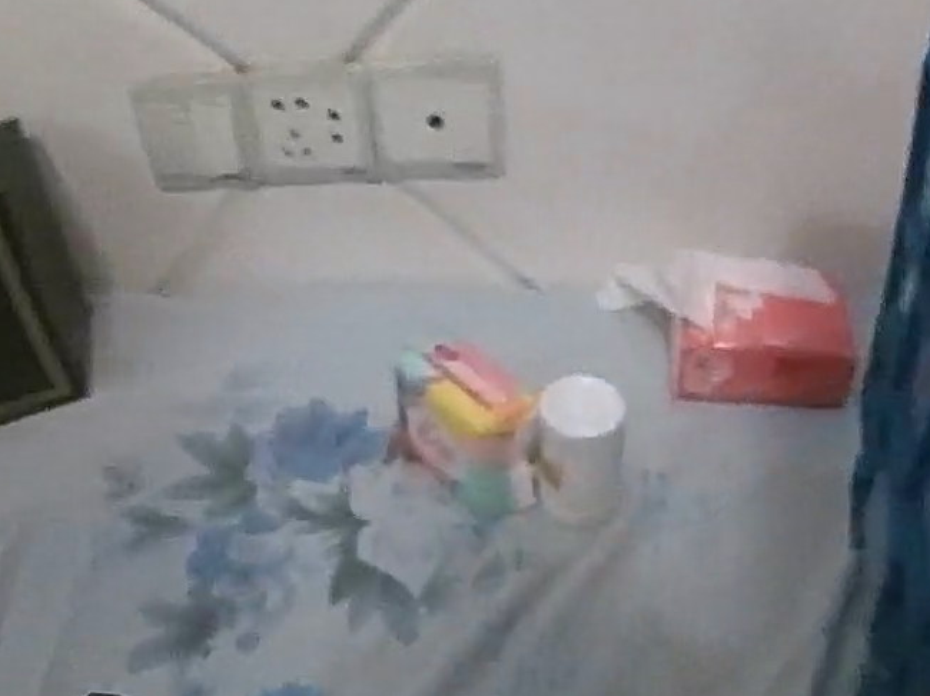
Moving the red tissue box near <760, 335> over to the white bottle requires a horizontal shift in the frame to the left.
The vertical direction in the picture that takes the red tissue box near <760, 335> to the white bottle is down.
